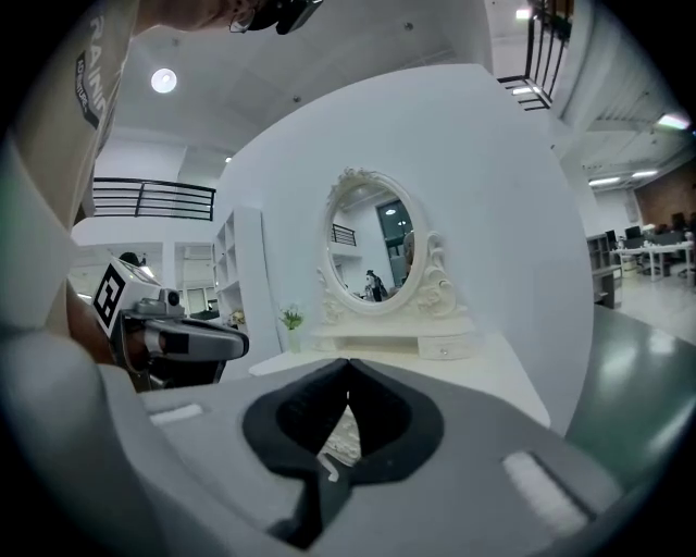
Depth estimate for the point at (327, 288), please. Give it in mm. ~885 millimetres
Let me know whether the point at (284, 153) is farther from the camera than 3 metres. No
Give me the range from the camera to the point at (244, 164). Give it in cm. ~177.4 centimetres
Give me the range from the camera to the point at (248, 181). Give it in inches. ~64.5 inches
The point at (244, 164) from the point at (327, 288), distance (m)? ~2.280 metres
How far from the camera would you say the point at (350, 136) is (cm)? ~78.8 centimetres
